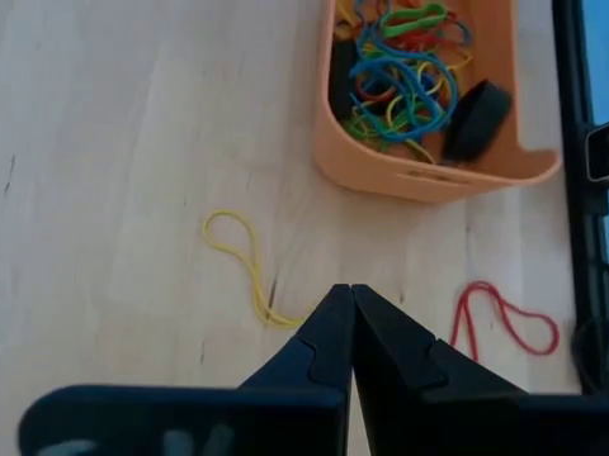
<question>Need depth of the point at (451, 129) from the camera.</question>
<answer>0.296 m</answer>
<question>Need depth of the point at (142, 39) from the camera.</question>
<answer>0.279 m</answer>
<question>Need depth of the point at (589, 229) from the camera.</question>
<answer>0.318 m</answer>
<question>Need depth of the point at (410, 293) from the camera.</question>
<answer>0.277 m</answer>
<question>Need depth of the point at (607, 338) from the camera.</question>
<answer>0.292 m</answer>
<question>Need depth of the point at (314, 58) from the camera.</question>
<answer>0.307 m</answer>
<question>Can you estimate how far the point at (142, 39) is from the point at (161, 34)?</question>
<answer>0.013 m</answer>
